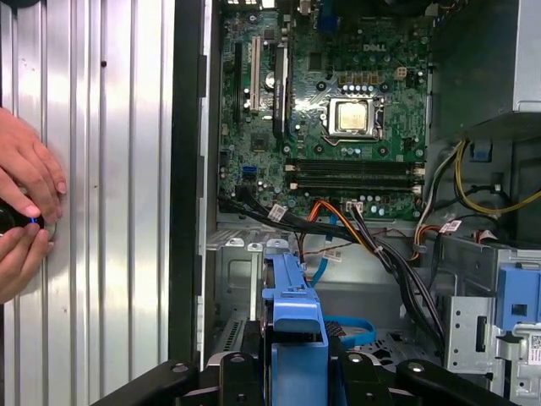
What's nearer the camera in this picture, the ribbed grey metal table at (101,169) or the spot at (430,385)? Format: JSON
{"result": "spot at (430,385)"}
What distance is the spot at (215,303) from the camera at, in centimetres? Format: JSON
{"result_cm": 42.9}
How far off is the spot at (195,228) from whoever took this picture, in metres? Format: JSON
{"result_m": 0.256}
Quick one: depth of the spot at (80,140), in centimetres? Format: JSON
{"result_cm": 44.0}
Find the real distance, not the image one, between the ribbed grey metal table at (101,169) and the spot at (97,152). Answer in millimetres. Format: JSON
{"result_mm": 23}
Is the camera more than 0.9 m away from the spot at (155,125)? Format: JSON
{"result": false}
